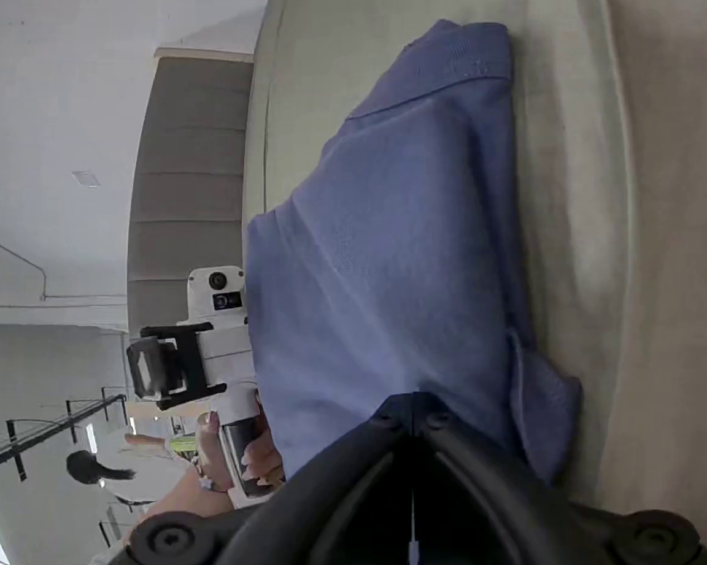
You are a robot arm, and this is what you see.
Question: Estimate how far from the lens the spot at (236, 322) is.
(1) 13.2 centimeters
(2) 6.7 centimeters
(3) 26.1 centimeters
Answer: (3) 26.1 centimeters

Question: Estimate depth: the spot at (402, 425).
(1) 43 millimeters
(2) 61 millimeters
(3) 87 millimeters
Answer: (3) 87 millimeters

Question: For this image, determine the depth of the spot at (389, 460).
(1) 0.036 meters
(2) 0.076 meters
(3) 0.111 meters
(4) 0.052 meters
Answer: (2) 0.076 meters

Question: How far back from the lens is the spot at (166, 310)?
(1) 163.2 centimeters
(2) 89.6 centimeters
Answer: (2) 89.6 centimeters

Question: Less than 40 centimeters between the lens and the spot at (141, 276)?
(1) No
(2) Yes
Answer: (1) No

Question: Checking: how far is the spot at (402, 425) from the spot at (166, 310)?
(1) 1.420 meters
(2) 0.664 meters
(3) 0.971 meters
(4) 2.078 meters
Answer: (3) 0.971 meters

